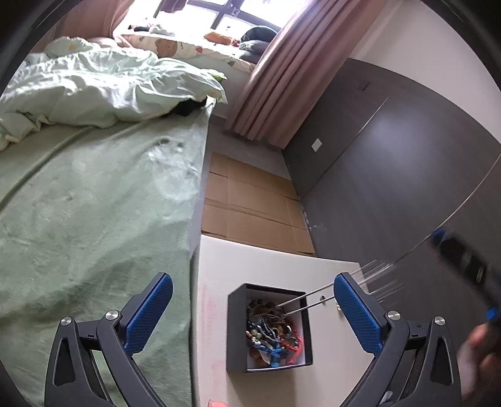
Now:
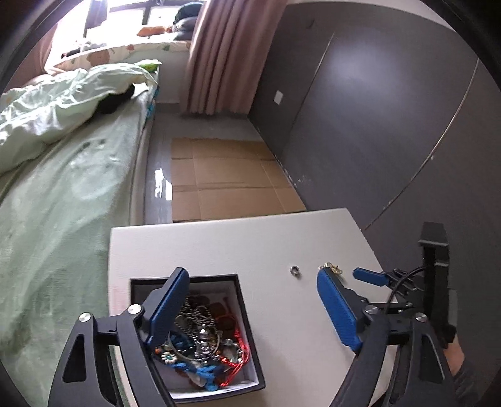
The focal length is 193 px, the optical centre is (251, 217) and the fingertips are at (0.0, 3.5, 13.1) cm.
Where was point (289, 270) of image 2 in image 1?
[319, 298]
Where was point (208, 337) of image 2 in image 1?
[279, 330]
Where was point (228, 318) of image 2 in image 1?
[287, 320]
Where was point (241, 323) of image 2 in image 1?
[299, 324]
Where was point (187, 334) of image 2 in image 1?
[267, 326]
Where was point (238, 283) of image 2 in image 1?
[305, 298]
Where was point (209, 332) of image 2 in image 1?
[280, 327]
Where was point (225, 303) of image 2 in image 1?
[284, 310]
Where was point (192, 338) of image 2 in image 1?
[270, 329]
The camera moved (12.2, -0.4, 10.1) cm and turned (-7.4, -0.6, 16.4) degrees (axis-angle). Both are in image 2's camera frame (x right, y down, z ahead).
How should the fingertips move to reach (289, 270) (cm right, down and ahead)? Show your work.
Match in image 1: (319, 298)
Lens distortion: too large to triangulate
Depth ≈ 26.6 cm
Right of the camera ≈ 5.3 cm
Down from the camera ≈ 7.5 cm
From the fingertips = (right, down, depth) - fingertips = (5.3, 7.5, 26.6) - (0.0, 3.5, 13.1) = (5.3, 4.0, 13.5) cm
Between the fingers? no
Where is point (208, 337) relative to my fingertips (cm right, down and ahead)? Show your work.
Match in image 1: (279, 330)
Lens distortion: too large to triangulate
Depth ≈ 15.3 cm
Right of the camera ≈ -4.1 cm
Down from the camera ≈ 11.3 cm
From the fingertips = (right, down, depth) - fingertips = (-4.1, 11.3, 15.3) - (0.0, 3.5, 13.1) = (-4.1, 7.8, 2.2) cm
Between the fingers? no
